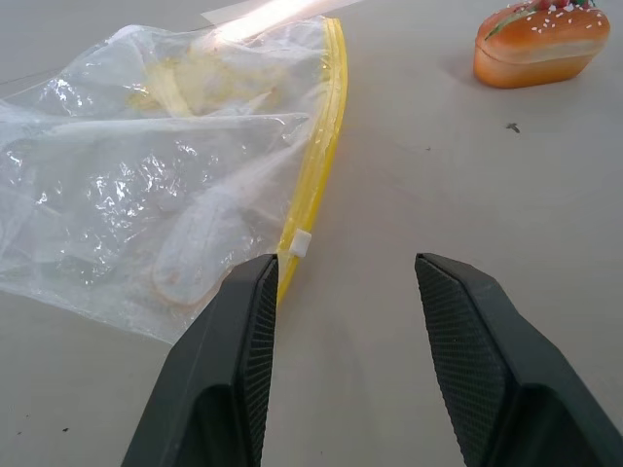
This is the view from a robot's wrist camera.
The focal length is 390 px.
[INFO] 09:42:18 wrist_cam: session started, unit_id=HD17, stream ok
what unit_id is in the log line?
HD17
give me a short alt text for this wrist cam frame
Gripper over a table with a clear zip bag and toy bun
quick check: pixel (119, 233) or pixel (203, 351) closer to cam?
pixel (203, 351)
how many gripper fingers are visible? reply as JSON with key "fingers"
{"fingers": 2}
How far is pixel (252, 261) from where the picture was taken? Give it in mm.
90
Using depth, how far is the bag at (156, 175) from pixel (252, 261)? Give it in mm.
101
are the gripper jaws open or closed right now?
open
